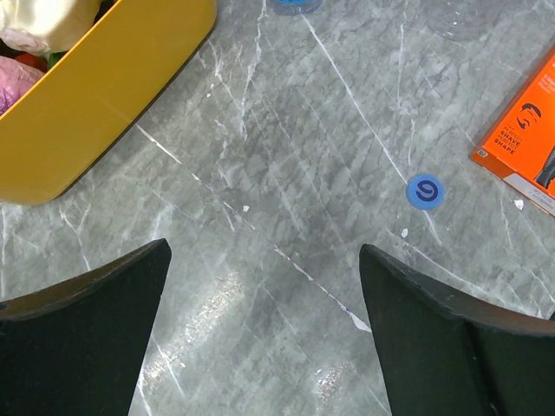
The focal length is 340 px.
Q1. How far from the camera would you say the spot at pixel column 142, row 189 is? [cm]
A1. 31.6

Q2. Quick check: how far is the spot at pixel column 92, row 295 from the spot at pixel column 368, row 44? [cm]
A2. 34.5

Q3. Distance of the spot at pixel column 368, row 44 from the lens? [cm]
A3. 34.0

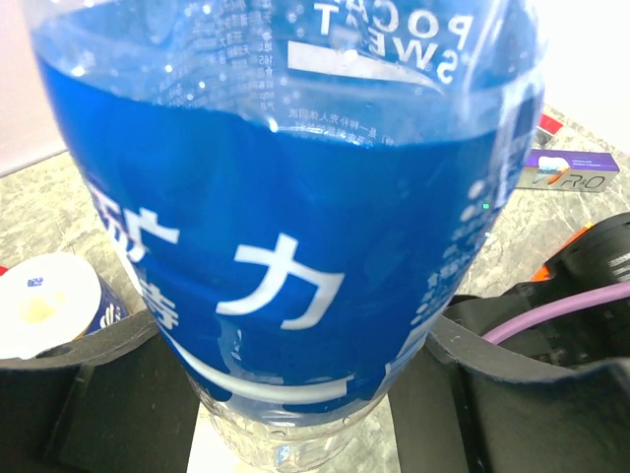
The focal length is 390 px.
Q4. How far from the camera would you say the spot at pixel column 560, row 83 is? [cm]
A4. 74.2

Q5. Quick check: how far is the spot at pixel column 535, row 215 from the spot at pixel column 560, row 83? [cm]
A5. 34.7

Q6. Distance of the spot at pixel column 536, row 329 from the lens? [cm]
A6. 20.5

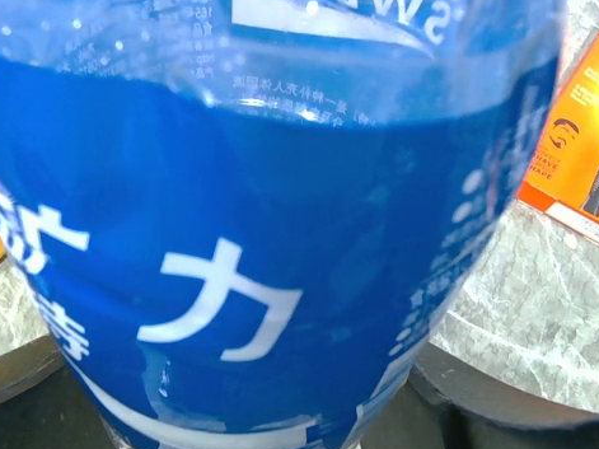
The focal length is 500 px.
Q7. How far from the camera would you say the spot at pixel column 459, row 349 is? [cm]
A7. 32.8

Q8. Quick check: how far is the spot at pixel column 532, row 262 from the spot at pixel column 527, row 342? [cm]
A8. 5.6

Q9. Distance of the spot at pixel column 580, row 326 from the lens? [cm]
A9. 33.3

